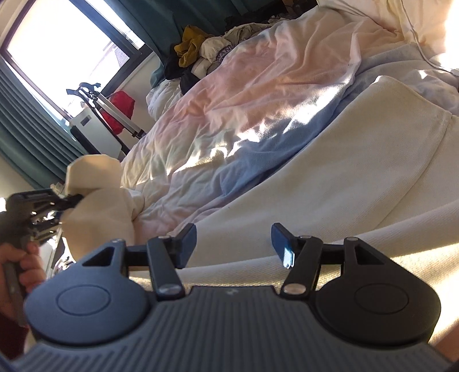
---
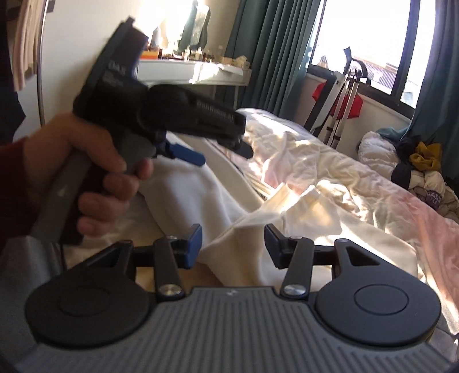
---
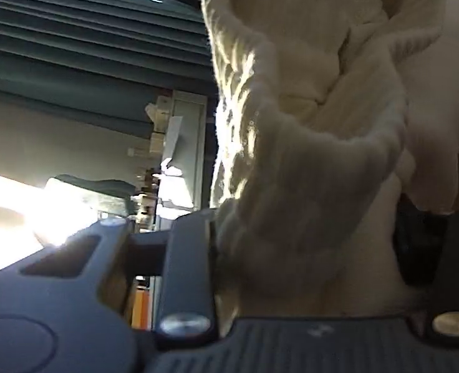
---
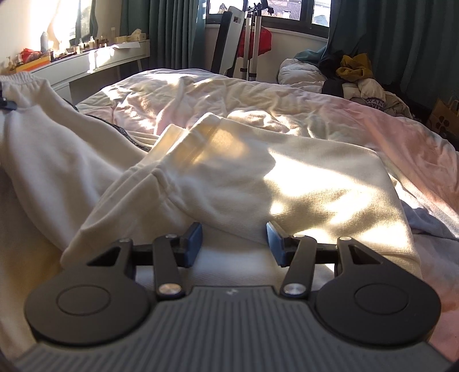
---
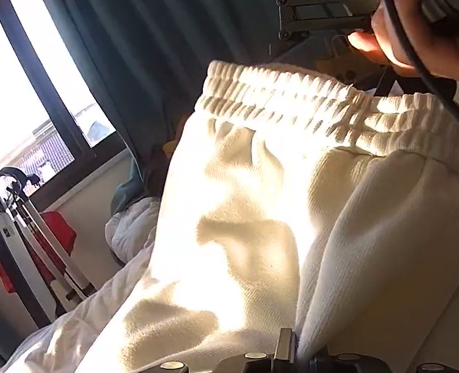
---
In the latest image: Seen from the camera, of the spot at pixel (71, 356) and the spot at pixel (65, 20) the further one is the spot at pixel (65, 20).
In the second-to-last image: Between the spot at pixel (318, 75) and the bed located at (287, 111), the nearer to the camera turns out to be the bed located at (287, 111).
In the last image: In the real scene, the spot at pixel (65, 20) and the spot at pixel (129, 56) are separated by 0.344 m, point to point.
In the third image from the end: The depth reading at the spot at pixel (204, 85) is 2.073 m.
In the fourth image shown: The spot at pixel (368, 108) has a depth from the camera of 0.465 m.
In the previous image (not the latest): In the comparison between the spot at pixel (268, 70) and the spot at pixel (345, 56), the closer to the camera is the spot at pixel (345, 56).
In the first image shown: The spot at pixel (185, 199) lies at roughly 0.317 m from the camera.
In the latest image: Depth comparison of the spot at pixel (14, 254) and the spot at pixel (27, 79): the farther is the spot at pixel (27, 79).
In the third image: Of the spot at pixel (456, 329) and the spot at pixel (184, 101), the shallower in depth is the spot at pixel (456, 329).
